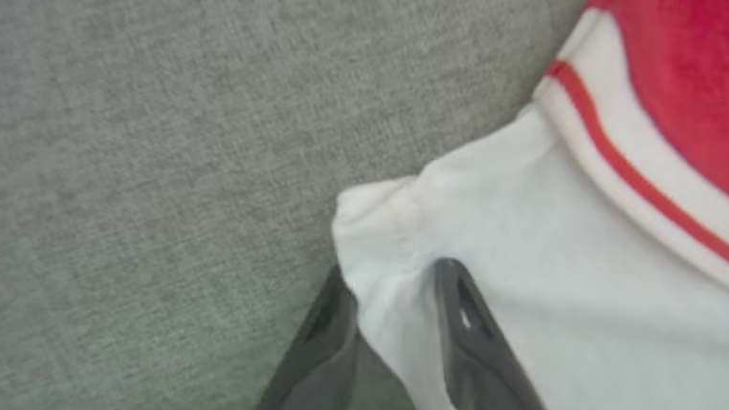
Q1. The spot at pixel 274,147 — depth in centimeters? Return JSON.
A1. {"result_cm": 9.6}

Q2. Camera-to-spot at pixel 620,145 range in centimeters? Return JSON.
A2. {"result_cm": 9.4}

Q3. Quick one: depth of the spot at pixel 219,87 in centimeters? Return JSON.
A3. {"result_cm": 9.6}

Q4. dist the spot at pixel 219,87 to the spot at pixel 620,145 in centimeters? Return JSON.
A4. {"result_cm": 8.2}

